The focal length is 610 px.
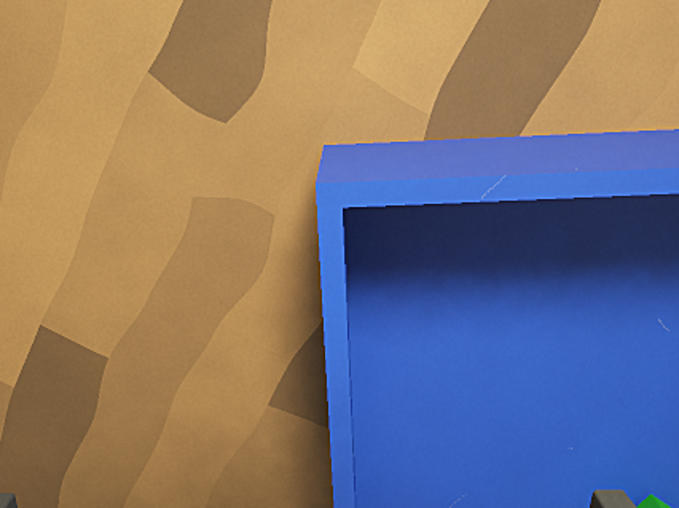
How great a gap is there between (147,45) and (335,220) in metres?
0.09

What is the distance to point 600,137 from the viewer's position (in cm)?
18.0

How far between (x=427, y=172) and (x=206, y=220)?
0.09m

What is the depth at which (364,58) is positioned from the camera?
0.18m

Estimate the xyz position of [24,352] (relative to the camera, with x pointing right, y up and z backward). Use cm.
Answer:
(-11.1, -3.5, -21.4)

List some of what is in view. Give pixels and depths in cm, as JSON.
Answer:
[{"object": "bin", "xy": [582, 382], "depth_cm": 21.4}]

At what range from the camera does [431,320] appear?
207 millimetres

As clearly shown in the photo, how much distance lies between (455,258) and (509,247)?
0.02m

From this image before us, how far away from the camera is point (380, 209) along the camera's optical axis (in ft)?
0.64

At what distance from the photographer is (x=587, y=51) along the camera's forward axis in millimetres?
184

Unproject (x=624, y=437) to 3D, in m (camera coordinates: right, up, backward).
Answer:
(0.104, -0.067, -0.220)

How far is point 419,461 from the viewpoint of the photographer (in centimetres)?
22.4

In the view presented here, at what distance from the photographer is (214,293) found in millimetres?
207

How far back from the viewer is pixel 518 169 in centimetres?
13.8
